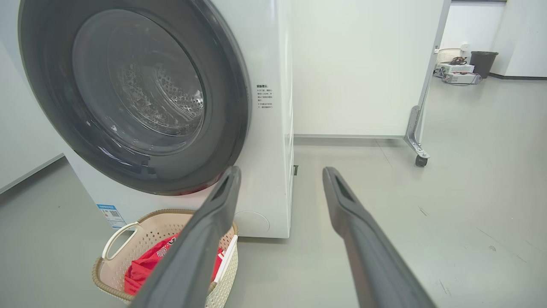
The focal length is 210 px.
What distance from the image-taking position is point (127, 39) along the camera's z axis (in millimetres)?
385

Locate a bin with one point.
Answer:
(482, 64)

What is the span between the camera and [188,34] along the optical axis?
32.0 centimetres
